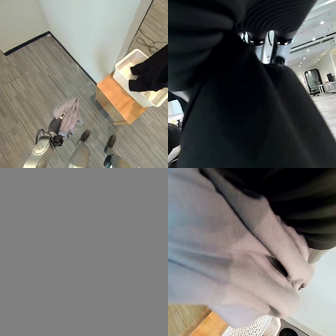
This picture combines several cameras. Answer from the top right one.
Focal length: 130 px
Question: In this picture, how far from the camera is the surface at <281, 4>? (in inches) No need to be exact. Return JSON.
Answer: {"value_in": 3}

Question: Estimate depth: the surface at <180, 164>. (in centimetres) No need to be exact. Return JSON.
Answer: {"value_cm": 6}

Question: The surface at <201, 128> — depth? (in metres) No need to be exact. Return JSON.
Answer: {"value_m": 0.06}

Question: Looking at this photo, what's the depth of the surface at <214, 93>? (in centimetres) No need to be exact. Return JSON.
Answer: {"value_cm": 6}

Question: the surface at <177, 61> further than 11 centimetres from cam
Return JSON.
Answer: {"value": false}

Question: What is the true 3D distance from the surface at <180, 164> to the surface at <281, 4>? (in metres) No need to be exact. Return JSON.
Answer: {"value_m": 0.09}

